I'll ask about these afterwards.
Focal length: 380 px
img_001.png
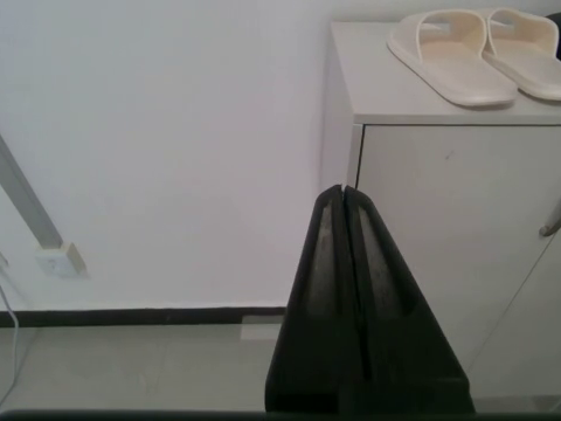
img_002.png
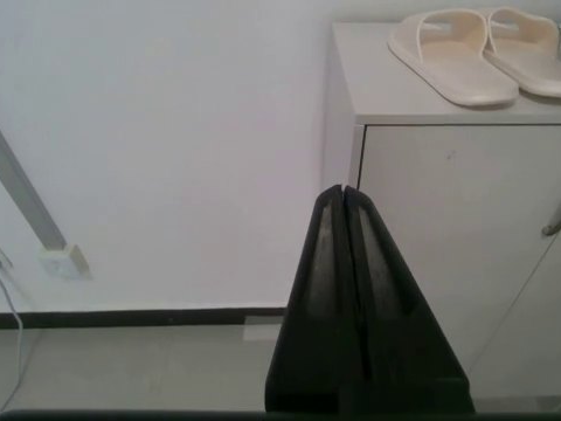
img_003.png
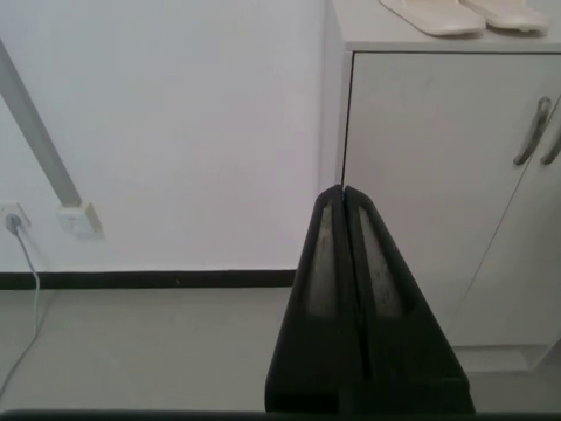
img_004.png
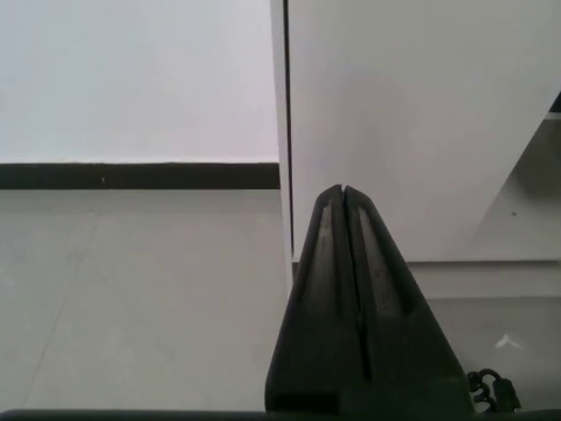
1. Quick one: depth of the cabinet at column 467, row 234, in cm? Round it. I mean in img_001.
36
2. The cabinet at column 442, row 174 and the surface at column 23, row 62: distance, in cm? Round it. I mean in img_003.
61
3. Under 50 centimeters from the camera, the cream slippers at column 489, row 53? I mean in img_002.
Yep.
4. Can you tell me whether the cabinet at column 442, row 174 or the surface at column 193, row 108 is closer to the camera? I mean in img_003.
cabinet at column 442, row 174
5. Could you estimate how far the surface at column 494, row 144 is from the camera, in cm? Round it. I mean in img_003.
40
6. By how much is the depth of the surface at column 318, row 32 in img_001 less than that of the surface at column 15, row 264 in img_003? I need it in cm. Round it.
39
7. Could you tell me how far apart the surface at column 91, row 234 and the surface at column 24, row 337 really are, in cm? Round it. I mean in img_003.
26
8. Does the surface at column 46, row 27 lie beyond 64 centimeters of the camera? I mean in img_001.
Nope.
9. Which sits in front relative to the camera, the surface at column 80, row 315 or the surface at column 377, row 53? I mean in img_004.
surface at column 377, row 53
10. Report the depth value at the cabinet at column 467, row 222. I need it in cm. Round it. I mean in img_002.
35
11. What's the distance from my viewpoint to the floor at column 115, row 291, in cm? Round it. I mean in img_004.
56
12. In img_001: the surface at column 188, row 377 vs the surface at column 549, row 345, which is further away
surface at column 188, row 377
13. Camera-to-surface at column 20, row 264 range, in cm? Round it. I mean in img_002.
73
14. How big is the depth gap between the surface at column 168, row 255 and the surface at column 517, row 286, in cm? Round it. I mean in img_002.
30
